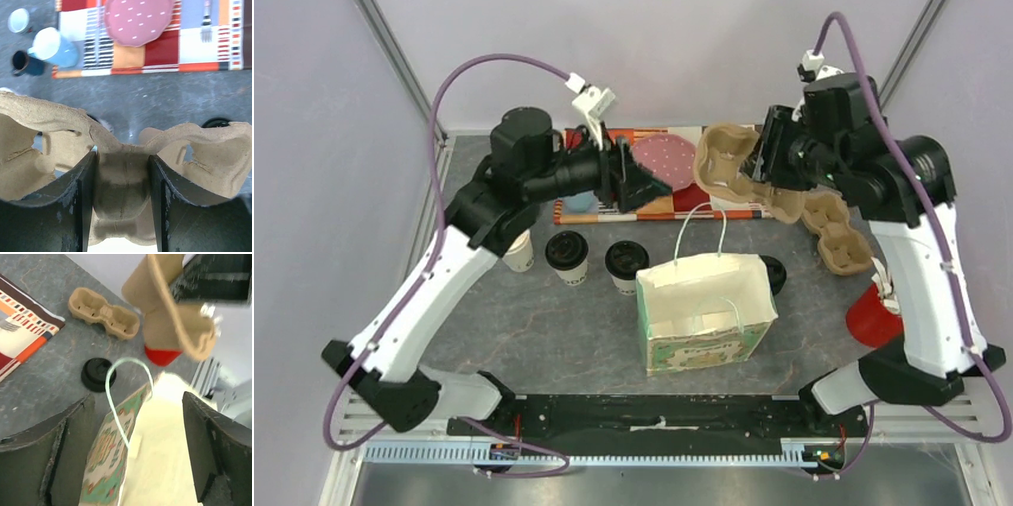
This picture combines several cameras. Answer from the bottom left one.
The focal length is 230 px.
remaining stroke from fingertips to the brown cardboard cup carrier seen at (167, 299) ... 4.6 cm
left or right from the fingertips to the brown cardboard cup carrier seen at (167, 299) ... right
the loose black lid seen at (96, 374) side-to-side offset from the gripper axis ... left by 10.9 cm
